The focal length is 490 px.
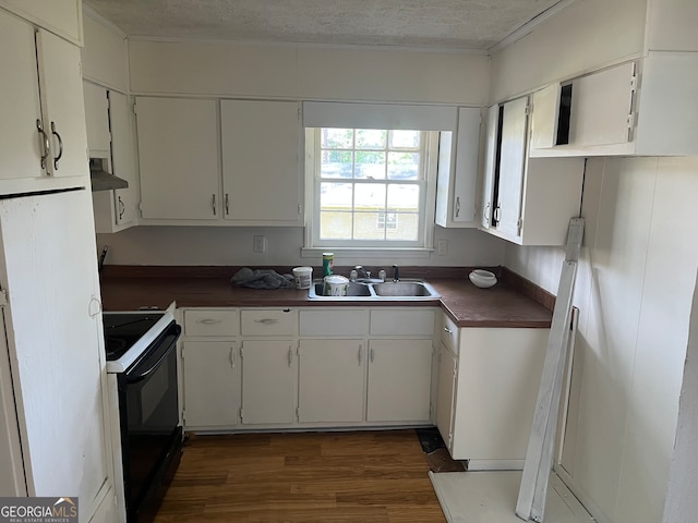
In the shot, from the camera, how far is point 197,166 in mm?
3008

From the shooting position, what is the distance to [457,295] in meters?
3.04

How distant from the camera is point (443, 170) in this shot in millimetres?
3281

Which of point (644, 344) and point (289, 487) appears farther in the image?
point (289, 487)

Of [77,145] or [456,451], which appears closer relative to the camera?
[77,145]

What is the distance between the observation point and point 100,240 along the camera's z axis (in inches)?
130

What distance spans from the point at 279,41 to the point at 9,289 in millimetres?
2154

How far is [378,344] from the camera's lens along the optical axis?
296cm

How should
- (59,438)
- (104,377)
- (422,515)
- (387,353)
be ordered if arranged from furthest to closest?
(387,353), (422,515), (104,377), (59,438)

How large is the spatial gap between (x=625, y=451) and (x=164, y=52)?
316 centimetres

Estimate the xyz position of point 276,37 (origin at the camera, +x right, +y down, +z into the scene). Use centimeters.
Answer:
(-42, -130, 285)

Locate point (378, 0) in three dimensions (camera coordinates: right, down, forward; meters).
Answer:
(0.14, -1.18, 2.22)

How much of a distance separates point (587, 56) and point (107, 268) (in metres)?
3.04

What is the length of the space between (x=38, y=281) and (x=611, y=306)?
227 cm

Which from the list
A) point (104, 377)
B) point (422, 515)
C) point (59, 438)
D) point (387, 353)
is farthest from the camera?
point (387, 353)

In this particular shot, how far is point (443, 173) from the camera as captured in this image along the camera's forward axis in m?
3.28

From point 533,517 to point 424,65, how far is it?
101 inches

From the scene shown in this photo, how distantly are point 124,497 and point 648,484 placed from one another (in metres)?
2.14

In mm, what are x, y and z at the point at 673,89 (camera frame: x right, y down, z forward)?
(1062, -562, 1608)

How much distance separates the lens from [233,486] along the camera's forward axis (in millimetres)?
2551

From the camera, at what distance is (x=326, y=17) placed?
248cm

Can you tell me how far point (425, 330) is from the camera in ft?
9.73

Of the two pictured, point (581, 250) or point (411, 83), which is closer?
point (581, 250)
